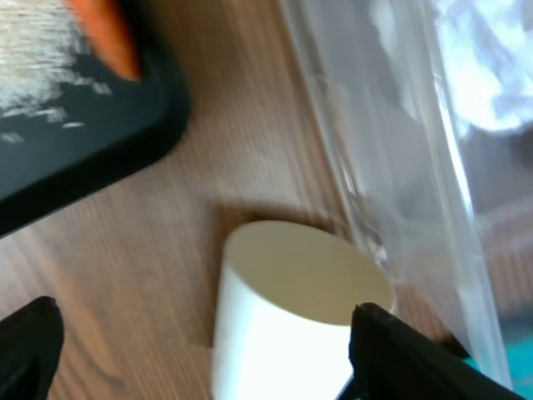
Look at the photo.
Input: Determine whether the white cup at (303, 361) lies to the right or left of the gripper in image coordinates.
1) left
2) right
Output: 2
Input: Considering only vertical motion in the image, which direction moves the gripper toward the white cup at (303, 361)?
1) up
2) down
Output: 2
